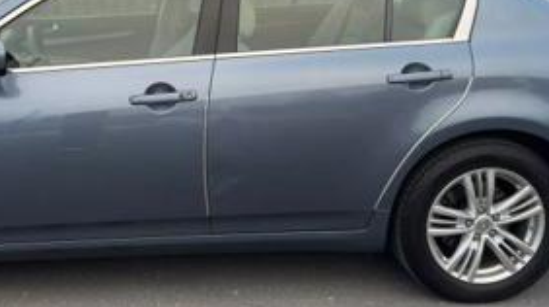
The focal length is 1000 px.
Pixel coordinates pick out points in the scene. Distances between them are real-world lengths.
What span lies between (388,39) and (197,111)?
0.88 m

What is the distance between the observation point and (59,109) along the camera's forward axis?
150 inches

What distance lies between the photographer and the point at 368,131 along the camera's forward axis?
412cm

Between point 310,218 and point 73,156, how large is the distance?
1.03 meters

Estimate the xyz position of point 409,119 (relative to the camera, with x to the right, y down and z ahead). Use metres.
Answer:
(0.54, -0.14, 4.15)

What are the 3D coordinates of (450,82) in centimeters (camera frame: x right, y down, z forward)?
(71, -29, 420)

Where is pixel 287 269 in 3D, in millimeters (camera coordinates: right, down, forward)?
(54, 537, 4747)

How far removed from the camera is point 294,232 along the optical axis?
423 cm

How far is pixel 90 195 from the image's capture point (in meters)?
3.93

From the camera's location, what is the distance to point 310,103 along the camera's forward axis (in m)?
4.05

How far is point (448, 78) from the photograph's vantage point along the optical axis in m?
4.19

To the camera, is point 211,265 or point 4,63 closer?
point 4,63

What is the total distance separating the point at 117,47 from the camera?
3.99 meters

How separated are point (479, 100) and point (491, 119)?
0.09 meters

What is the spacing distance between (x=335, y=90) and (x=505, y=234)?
0.98 meters

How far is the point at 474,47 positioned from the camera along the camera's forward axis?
427cm

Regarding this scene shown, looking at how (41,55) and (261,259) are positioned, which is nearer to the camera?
(41,55)

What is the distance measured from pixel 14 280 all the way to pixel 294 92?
1.54 metres

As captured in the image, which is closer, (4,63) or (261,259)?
(4,63)

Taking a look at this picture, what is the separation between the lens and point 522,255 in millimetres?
4434

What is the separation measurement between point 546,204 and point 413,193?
57 cm
